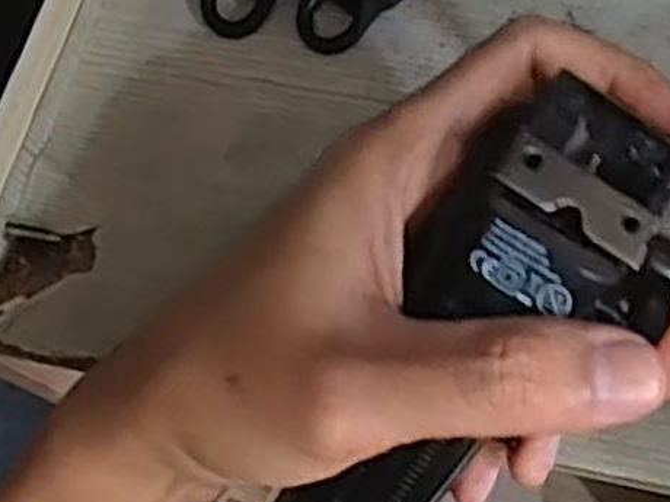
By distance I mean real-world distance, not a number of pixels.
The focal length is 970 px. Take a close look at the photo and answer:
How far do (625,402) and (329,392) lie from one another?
0.197 ft

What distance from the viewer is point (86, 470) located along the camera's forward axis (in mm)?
246

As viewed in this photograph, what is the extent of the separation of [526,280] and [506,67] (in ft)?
0.169

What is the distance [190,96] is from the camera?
12.74 inches

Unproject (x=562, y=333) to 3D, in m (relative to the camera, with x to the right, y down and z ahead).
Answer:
(0.047, 0.017, 0.200)

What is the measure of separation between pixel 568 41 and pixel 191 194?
139 millimetres

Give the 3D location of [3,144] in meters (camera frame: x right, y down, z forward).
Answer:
(-0.102, -0.034, 0.315)

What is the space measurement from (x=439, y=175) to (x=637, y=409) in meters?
0.068

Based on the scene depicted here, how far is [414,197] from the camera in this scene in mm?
222

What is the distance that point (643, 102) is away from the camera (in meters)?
0.214

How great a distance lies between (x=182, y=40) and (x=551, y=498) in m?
0.331

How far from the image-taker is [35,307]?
0.310 metres

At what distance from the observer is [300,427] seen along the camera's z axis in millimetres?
203

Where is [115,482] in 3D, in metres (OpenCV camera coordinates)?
(-0.052, 0.056, 0.249)

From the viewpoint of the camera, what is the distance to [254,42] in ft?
1.084

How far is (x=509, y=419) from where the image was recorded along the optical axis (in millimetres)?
195

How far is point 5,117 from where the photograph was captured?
0.317m

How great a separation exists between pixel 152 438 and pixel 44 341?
9.1 cm

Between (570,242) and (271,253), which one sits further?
(271,253)
